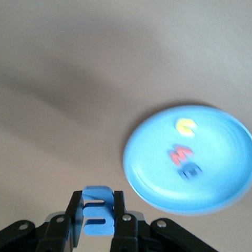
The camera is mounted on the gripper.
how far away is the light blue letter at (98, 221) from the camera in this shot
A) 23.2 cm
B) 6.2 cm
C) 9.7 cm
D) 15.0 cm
D
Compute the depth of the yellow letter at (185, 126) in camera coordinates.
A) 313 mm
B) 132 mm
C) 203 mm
A
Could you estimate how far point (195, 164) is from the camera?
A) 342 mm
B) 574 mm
A
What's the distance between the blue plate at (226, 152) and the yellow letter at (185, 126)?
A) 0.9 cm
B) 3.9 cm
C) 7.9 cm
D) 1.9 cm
C
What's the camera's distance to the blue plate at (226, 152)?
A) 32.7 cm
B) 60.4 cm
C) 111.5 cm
A
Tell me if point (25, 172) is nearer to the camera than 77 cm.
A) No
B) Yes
B
